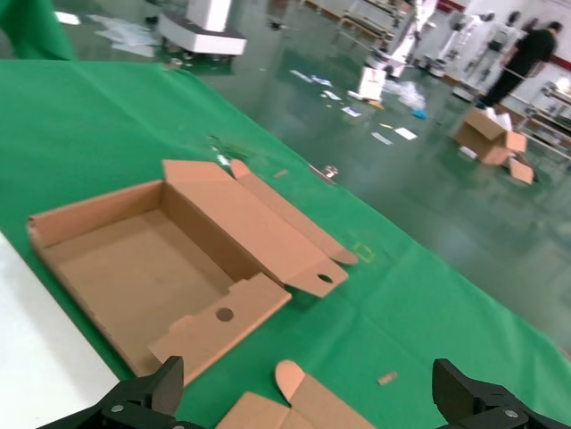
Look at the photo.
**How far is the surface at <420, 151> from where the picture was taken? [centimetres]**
346.3cm

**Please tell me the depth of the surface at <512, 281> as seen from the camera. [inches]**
91.4in

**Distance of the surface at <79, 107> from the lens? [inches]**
25.5in

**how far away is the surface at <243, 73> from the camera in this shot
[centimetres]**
336.6cm

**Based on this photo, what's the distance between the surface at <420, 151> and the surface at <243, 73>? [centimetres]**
190.0cm

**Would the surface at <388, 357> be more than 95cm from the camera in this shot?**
No

